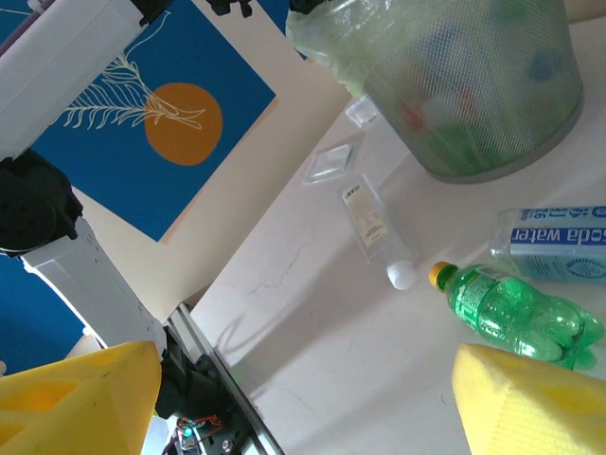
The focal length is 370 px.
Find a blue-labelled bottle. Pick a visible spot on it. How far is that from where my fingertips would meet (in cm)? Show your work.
Where the fingertips would meet: at (306, 360), depth ≈ 9.4 cm
Blue-labelled bottle: at (559, 242), depth ≈ 30.8 cm
Forward = object depth − fingertip depth = 30.8 − 9.4 = 21.4 cm
Right of the fingertips ≈ 21.4 cm
Down from the fingertips ≈ -2.1 cm
Straight-line distance = √(forward² + right² + down²) = √(21.4² + 21.4² + (-2.1)²) = 30.3 cm
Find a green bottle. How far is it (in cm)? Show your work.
Position in the image: (516, 313)
Opposite edges: (429, 277), (590, 348)
Size in the image = √((590 − 429)² + (348 − 277)²) = 176 px
Real size ≈ 15.3 cm
Depth = focal length × real size / size in the image = 370 × 15.3 / 176 = 32.2 cm
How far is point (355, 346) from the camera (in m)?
0.451
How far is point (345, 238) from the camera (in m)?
0.588
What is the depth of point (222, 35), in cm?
75.0
